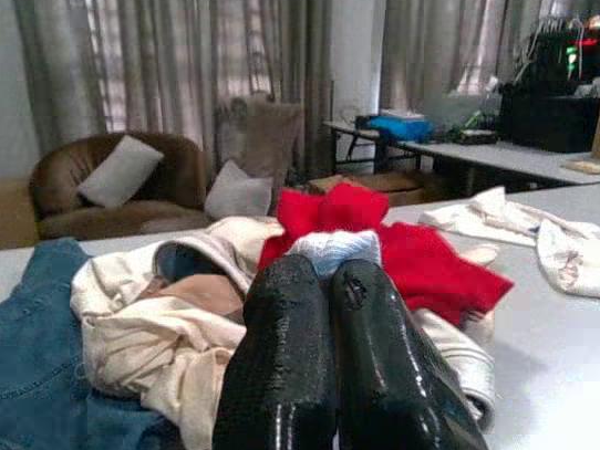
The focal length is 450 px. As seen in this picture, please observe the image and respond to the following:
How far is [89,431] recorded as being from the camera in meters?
0.28

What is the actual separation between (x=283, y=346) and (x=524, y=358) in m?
0.43

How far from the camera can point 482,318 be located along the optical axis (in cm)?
44.2

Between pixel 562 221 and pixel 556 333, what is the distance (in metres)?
0.33

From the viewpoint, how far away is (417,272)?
0.35m

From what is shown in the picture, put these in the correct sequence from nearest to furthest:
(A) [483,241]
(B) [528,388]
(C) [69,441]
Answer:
(C) [69,441] < (B) [528,388] < (A) [483,241]

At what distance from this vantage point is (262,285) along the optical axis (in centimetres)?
8.1

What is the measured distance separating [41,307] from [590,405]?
496 millimetres

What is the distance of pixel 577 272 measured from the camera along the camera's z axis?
1.905 ft

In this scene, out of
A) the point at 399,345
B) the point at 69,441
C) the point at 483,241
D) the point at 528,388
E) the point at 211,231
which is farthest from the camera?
the point at 483,241

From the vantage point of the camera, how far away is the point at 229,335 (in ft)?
1.13

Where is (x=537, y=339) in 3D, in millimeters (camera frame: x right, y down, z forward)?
(236, 115, 451)

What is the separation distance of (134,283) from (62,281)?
0.14 m

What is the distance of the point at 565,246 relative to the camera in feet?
2.13

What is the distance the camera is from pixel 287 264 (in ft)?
0.29

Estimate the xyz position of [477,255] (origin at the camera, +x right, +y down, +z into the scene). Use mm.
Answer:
(232, 41, 597)

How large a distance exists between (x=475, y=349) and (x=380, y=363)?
25.8cm

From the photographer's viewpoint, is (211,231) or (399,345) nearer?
(399,345)

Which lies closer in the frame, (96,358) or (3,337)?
(96,358)

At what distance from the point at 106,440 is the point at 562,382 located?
1.205 ft

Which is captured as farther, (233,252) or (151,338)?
(233,252)

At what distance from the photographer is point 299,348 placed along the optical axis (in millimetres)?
64

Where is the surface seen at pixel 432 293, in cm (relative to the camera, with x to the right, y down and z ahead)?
(9.8, 5.1, 33.8)
